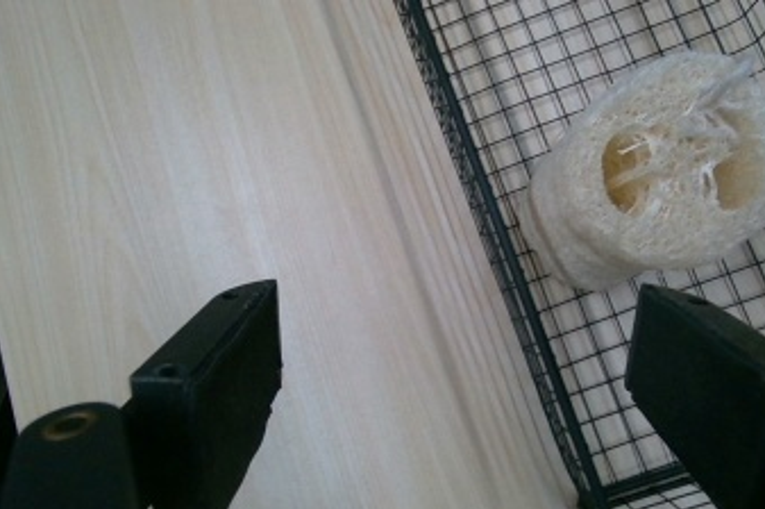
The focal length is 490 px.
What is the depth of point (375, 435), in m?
0.219
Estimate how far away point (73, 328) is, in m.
0.240
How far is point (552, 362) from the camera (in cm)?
13.8
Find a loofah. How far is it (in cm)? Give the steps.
Position in the image: (661, 182)
Endpoints: (604, 97), (712, 260)
Size in pixels = √((712 − 604)² + (260 − 97)²) = 196 px
True size ≈ 5.8 cm
Distance = focal length × true size / size in pixels = 490 × 5.8 / 196 = 14.5 cm
